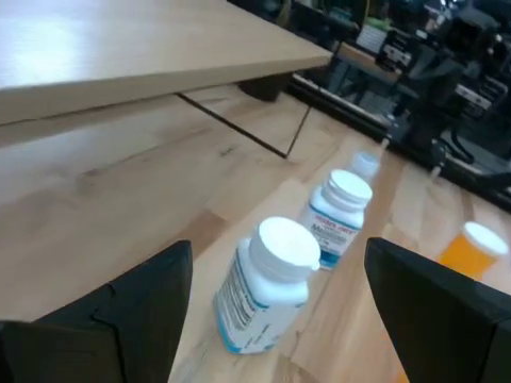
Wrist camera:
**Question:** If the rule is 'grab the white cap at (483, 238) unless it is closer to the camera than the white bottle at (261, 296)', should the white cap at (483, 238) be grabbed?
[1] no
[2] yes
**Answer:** 2

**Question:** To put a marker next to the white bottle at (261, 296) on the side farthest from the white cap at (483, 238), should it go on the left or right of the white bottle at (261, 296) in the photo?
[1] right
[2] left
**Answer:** 2

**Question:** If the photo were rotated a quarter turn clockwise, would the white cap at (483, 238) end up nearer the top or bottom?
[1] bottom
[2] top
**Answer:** 1

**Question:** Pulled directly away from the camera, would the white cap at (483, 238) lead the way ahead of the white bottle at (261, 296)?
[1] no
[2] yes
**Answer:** 2

